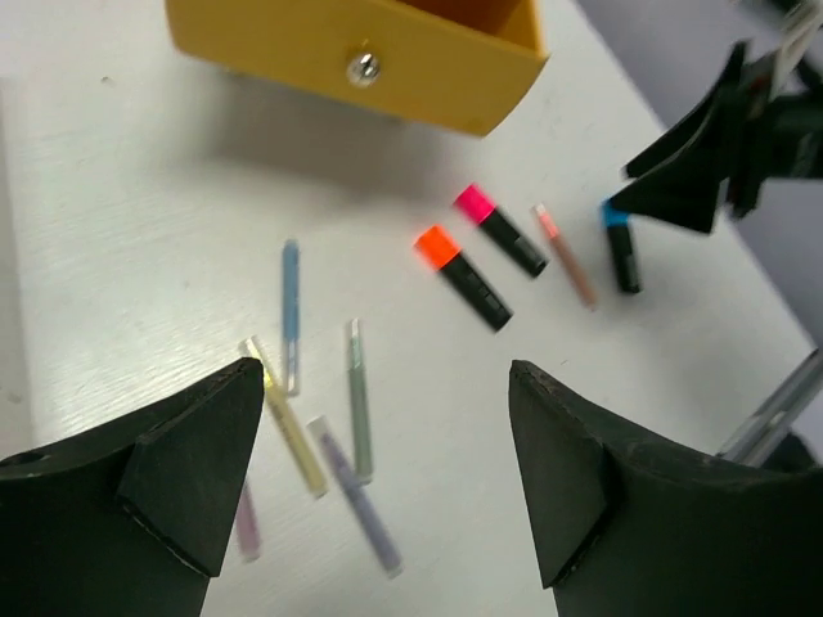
Q1. If the arm swaps the places of the orange-capped highlighter at x=435, y=244 and the blue highlighter at x=624, y=257, which way does the orange-capped highlighter at x=435, y=244 travel in the image, right or left?
(a) right
(b) left
A1. (a) right

Q2. If the blue highlighter at x=624, y=257 gets towed away from the middle of the image, which side goes first, right or left?
(a) left
(b) right
A2. (b) right

